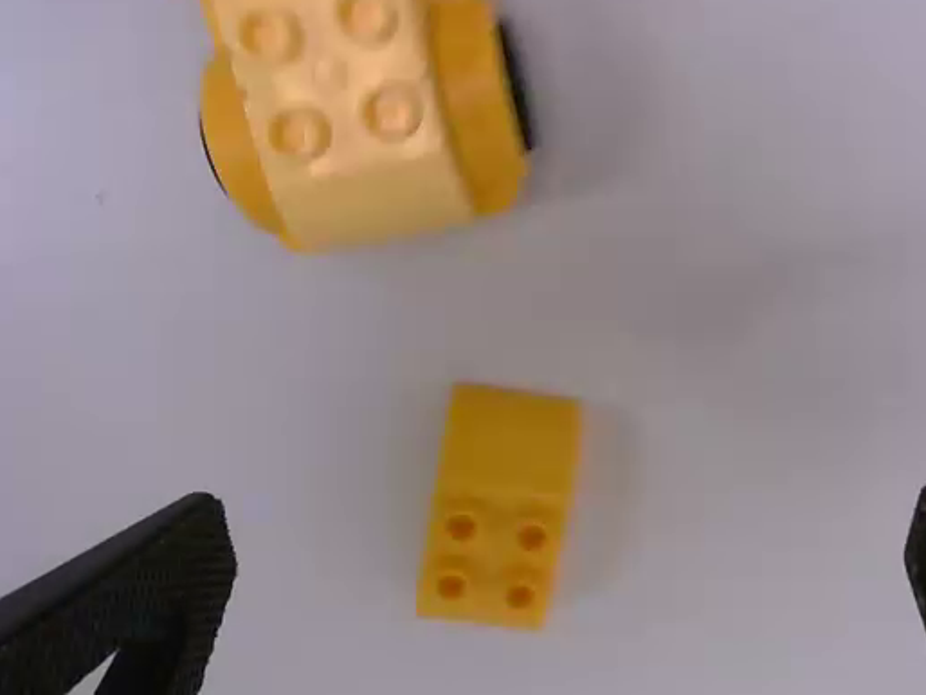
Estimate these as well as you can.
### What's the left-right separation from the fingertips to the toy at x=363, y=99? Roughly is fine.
left: 4 cm

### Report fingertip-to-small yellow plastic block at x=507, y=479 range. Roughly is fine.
approximately 7 cm

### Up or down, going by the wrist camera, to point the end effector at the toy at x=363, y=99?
up

